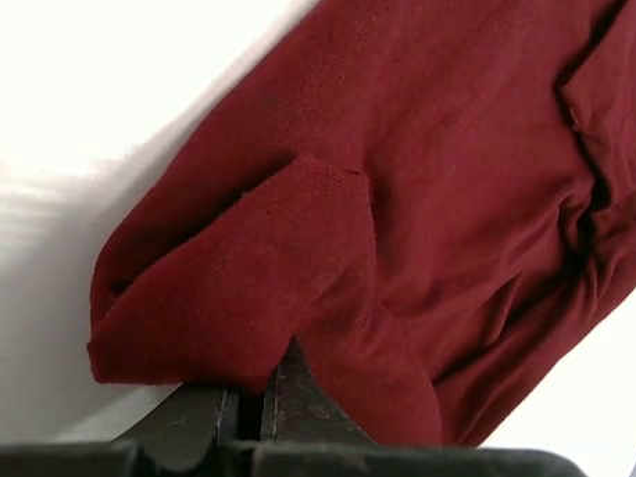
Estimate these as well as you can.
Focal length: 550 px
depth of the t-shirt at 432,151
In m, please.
0.17 m
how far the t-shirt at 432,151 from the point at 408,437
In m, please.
0.10 m
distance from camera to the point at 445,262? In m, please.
0.20 m
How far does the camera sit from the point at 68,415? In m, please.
0.12 m
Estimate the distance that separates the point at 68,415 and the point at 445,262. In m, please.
0.13 m
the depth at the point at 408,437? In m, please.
0.18 m
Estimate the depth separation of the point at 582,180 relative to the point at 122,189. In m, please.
0.11 m
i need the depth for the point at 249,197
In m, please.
0.12 m
